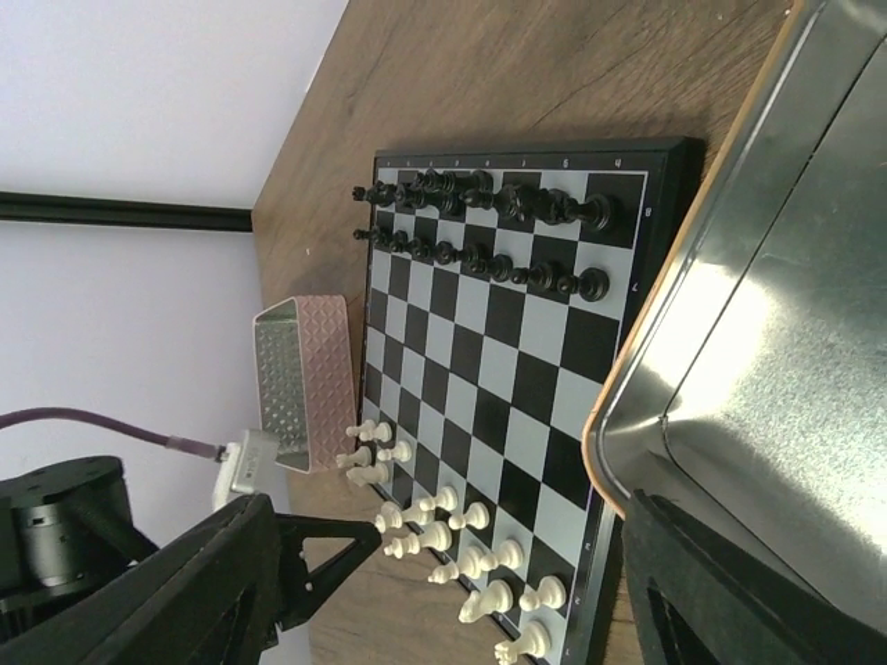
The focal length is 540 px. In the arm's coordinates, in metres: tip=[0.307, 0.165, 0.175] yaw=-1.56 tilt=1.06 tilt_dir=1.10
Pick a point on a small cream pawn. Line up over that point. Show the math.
Small cream pawn: at (549, 595)
Going straight down, the gripper lands at: (854, 429)
Gap right in the image ~ -0.124 m
Gap up in the image ~ -0.105 m
Image right, in the arm's axes = (cos(yaw), sin(yaw)) = (cos(-1.56), sin(-1.56)) = (0.011, -1.000)
Image up, in the arm's axes = (-sin(yaw), cos(yaw)) = (1.000, 0.011)
Move = gap right * image right + gap up * image up = -0.124 * (0.011, -1.000) + (-0.105) * (1.000, 0.011) = (-0.106, 0.123) m
Target = tip + move = (0.307, 0.165) + (-0.106, 0.123) = (0.201, 0.288) m
Length of the move = sqrt((-0.106)**2 + 0.123**2) = 0.162 m
Lined up before moving (within 0.02 m)? 0.162 >= 0.02, so no
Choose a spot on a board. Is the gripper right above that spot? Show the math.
Board: at (485, 373)
Going straight down, the gripper lands at: (854, 429)
Gap right in the image ~ -0.183 m
Gap up in the image ~ 0.004 m
Image right, in the arm's axes = (cos(yaw), sin(yaw)) = (cos(-1.56), sin(-1.56)) = (0.011, -1.000)
Image up, in the arm's axes = (-sin(yaw), cos(yaw)) = (1.000, 0.011)
Move = gap right * image right + gap up * image up = -0.183 * (0.011, -1.000) + 0.004 * (1.000, 0.011) = (0.002, 0.183) m
Target = tip + move = (0.307, 0.165) + (0.002, 0.183) = (0.309, 0.348) m
Length of the move = sqrt(0.002**2 + 0.183**2) = 0.183 m
Lined up (within 0.02 m)? 0.183 >= 0.02, so no
